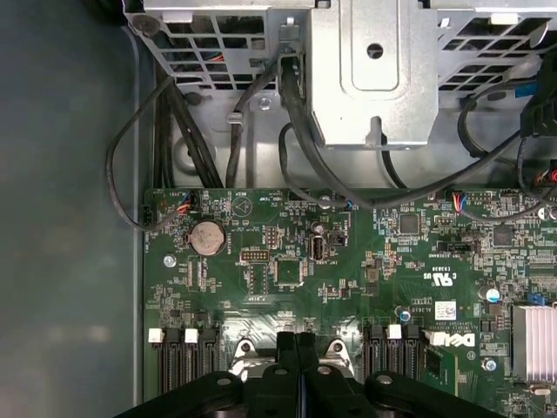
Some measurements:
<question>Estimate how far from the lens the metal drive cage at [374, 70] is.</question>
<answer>Roughly 13.0 cm from the viewpoint.</answer>
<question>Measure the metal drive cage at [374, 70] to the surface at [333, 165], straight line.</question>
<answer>That's roughly 9.8 cm.</answer>
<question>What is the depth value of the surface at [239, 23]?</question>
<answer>About 14.4 cm from the camera.</answer>
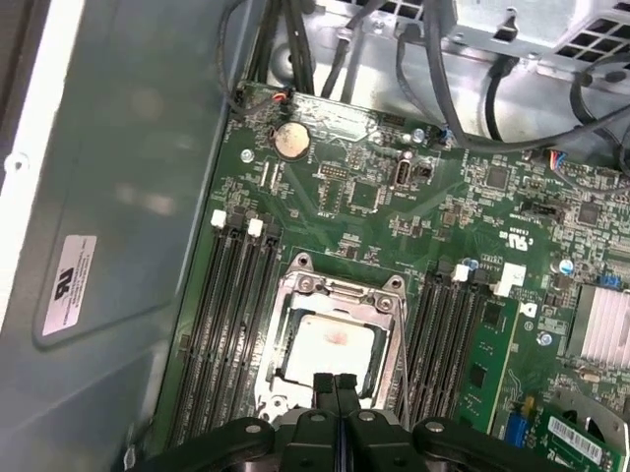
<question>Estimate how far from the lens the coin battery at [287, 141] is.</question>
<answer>Roughly 22.4 cm from the viewpoint.</answer>
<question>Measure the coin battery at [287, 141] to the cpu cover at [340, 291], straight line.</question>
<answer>That's roughly 9.1 cm.</answer>
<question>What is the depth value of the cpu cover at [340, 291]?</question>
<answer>About 22.1 cm from the camera.</answer>
